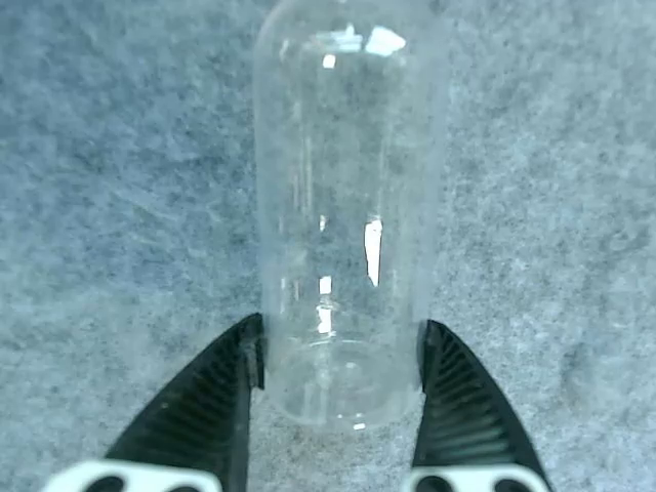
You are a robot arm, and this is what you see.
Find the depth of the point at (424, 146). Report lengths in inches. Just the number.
5

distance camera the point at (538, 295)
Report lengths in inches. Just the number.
5

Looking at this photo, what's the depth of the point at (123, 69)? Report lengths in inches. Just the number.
4

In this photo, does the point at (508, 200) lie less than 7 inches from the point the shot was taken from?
yes

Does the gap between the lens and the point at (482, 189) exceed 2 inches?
yes

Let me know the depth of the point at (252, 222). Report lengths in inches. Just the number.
5

